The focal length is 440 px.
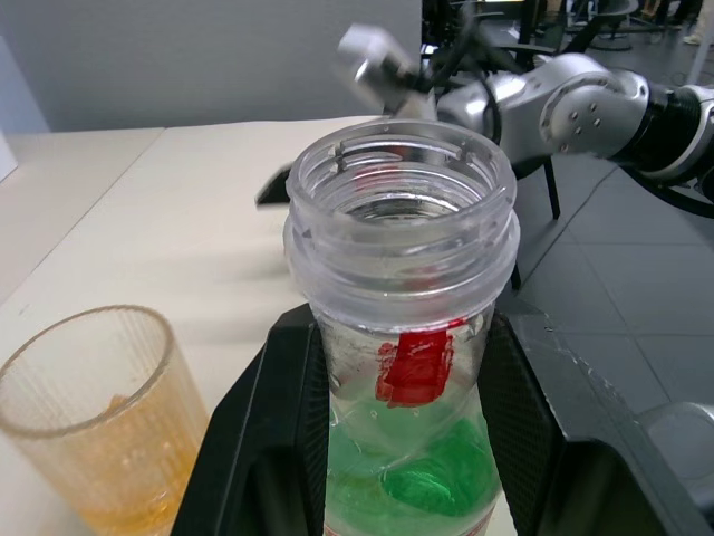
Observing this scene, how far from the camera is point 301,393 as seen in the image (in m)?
0.065

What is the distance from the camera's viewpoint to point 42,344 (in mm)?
189

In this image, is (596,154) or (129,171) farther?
(129,171)

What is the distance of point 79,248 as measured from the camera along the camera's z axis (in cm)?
41.5

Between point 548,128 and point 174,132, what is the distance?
1.755 feet

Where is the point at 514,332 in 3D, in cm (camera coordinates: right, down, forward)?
(2.6, 1.0, 7.1)

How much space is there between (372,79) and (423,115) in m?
0.044

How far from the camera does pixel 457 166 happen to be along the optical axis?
79 millimetres

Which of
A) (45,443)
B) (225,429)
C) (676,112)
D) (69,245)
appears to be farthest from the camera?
(69,245)

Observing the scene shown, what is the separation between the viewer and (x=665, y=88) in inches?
11.49

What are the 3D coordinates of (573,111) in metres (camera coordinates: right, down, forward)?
(0.141, -0.101, 0.284)

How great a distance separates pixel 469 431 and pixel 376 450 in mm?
19

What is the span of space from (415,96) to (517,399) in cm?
24.0

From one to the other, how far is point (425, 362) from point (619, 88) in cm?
29.2

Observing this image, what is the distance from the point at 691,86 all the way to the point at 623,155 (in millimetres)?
59

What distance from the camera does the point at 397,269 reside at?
0.205ft

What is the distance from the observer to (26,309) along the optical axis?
0.348 meters

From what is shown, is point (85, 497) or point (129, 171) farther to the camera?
point (129, 171)

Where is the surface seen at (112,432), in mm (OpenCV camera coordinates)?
(-89, 61, 162)

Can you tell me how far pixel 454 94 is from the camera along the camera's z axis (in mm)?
297

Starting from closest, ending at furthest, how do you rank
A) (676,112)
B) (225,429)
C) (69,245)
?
1. (225,429)
2. (676,112)
3. (69,245)

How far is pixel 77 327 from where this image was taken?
0.649 ft

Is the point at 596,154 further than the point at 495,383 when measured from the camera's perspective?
Yes
